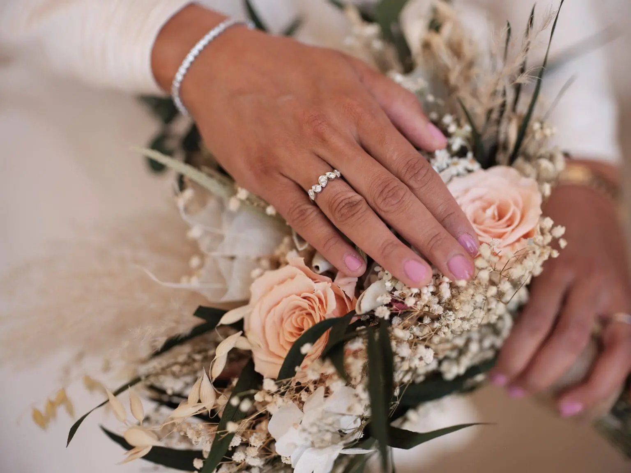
How much distance separates the camera from the gold bracelet seen at column 589, row 180?
0.334m
How much more depth does the surface at column 538, row 305 have than the surface at column 411, row 199?
0.063m
Going by depth from the camera, is the diamond bracelet seen at column 195, row 55 the nearer one relative to the green leaf seen at column 137, row 380?
no
I'm wondering how far the diamond bracelet seen at column 195, row 55 is from the green leaf seen at column 137, row 380.
0.183m
What is the Euclidean distance between the surface at column 538, row 305 and the gold bracelet seen at column 589, row 180?
0.092m
Could you estimate how far the surface at column 261, row 51 is from the camera?
0.301m
